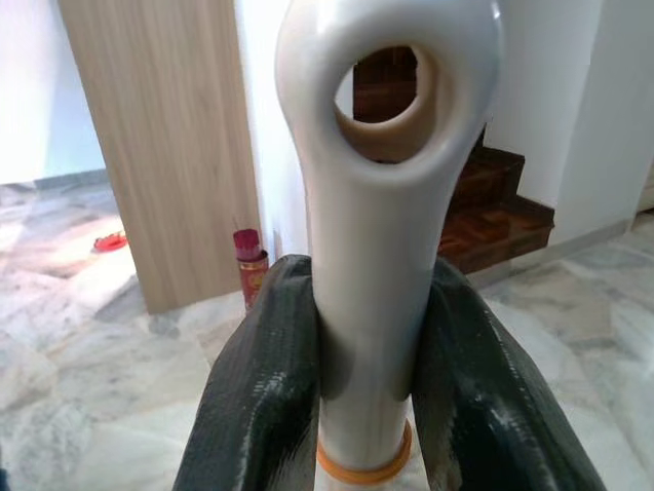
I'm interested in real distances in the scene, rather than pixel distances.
Pixel <155, 119> lies at a distance from pixel <400, 328> of about 1271 mm.
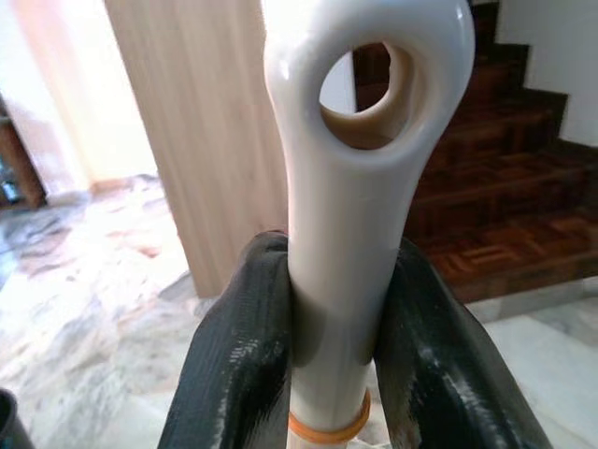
Pixel <334, 238> lies at a distance from pixel <291, 218> of about 9 mm.
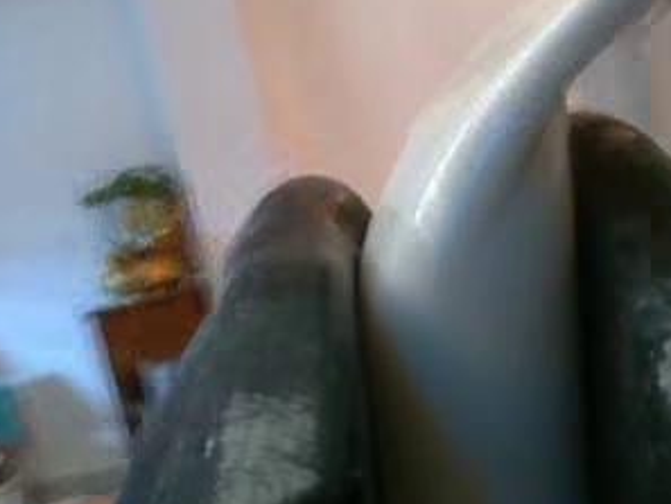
Pixel <457, 457> lies at a distance from pixel <529, 466> of about 6 mm.
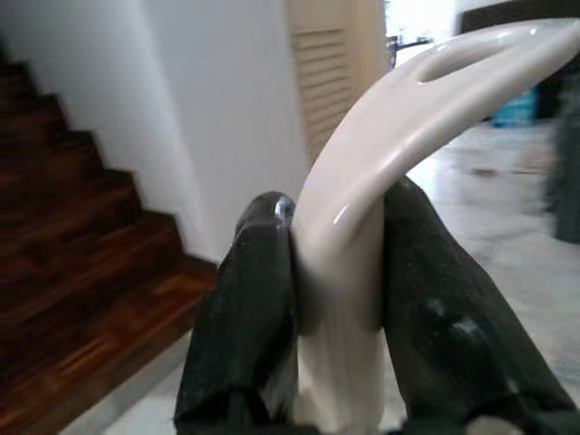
Pixel <150, 14> lies at a distance from pixel <516, 404> of about 1034 mm.
